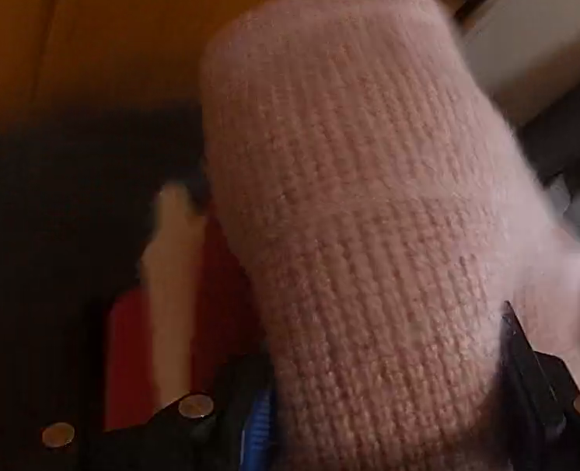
Question: Tell me the distance from the viewpoint to the pink knit sweater at (371, 266). I need it in cm.
Answer: 10.0 centimetres

Question: Roughly how far is the pink knit sweater at (371, 266) from the spot at pixel (276, 436) in the actual scene? I need it in cm.
Answer: 4.3 centimetres

Question: what is distance of the spot at pixel (304, 397) to the camera
I need it in cm.
Answer: 9.9 centimetres

Question: Say which is nearer to the lens: the spot at pixel (14, 36) or the spot at pixel (276, 436).
Answer: the spot at pixel (276, 436)

Question: Give me the range from the camera to the spot at pixel (451, 451). I need it in cm.
Answer: 8.9 centimetres

Question: Estimate the distance from the camera to the spot at pixel (337, 260). I need it in cm.
Answer: 10.2 centimetres

Question: I need the actual distance from the spot at pixel (204, 441) to the spot at pixel (337, 260), not the on-screen one. I need it in cm.
Answer: 4.7 centimetres

